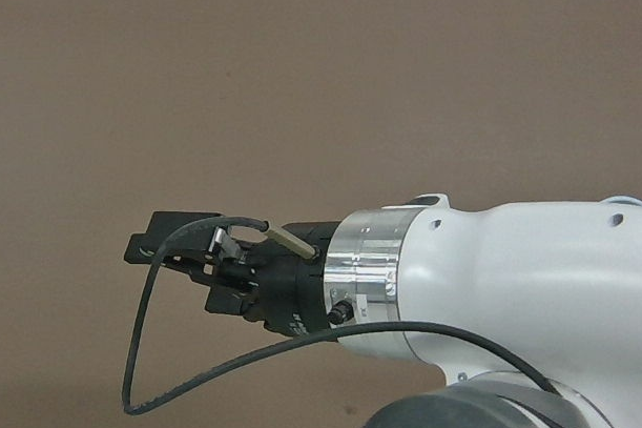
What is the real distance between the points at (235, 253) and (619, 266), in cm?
22.2
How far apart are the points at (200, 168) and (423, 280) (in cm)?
54.5
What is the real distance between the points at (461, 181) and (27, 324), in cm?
55.6
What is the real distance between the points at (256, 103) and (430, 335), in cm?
56.4
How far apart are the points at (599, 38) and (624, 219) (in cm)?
69.9
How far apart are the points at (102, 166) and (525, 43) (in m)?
0.561
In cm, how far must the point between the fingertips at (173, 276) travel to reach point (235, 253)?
10.7
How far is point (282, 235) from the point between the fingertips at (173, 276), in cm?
12.9
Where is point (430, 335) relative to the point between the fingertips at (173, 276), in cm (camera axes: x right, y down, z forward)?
14.7, 1.4, -18.1
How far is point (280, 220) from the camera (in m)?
0.882
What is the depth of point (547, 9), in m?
0.925
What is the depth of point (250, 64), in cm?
91.4
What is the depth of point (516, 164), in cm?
89.5
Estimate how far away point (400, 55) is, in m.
0.917
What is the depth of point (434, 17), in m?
0.924
